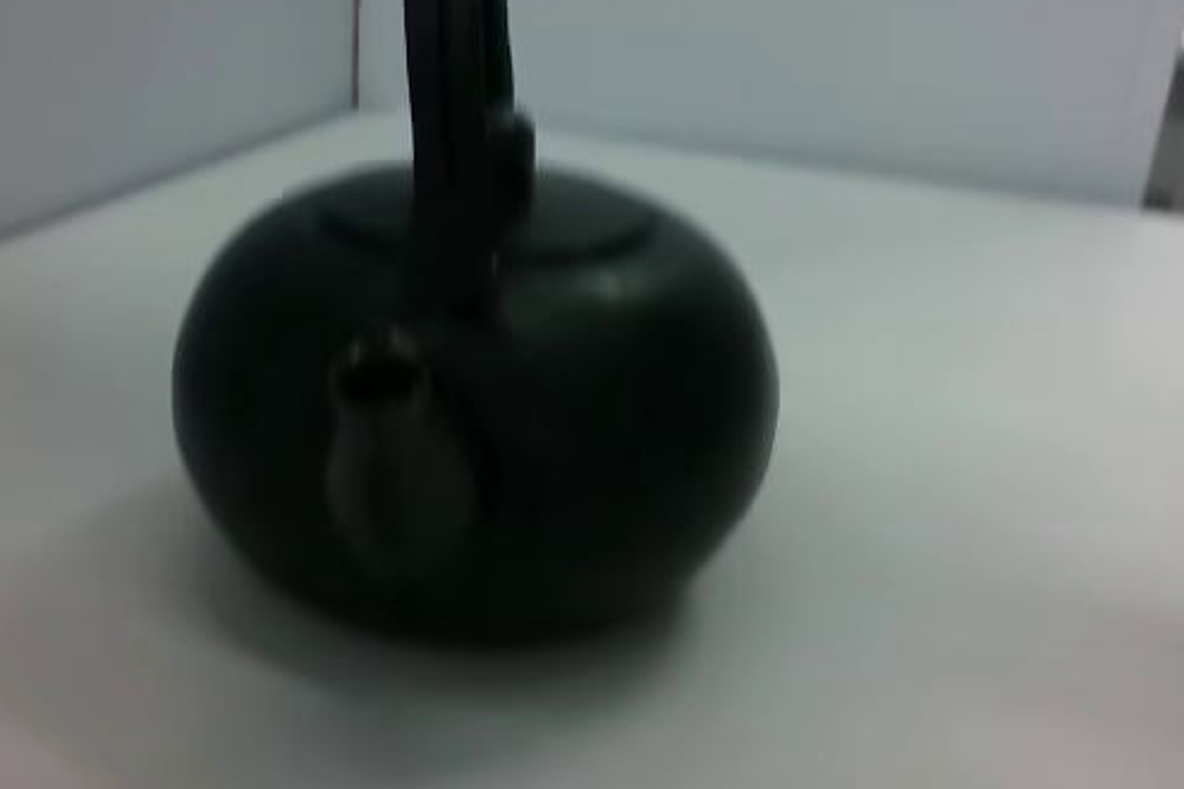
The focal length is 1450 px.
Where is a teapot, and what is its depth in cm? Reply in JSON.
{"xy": [474, 381], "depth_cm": 26.9}
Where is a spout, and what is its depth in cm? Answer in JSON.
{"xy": [400, 484], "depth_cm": 23.7}
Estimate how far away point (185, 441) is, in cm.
31.4
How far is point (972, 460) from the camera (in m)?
0.407
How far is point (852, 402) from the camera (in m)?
0.443
